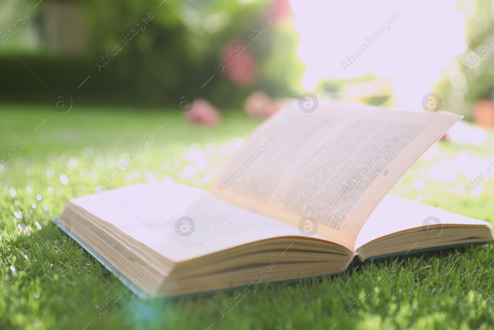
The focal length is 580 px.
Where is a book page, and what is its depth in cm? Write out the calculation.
Position in the image: (171, 225)
Edges: (70, 201), (321, 238)
Span in pixels = √((321 − 70)² + (238 − 201)²) = 254 px
True span ≈ 17.8 cm
Distance = focal length × true span ÷ span in pixels = 580 × 17.8 ÷ 254 = 40.6 cm
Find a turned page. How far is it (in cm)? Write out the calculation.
Position in the image: (327, 165)
Edges: (213, 194), (460, 117)
Span in pixels = √((460 − 213)² + (194 − 117)²) = 259 px
True span ≈ 20.3 cm
Distance = focal length × true span ÷ span in pixels = 580 × 20.3 ÷ 259 = 45.5 cm
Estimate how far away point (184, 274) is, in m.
0.34
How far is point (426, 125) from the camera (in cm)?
43.8
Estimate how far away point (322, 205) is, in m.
0.42
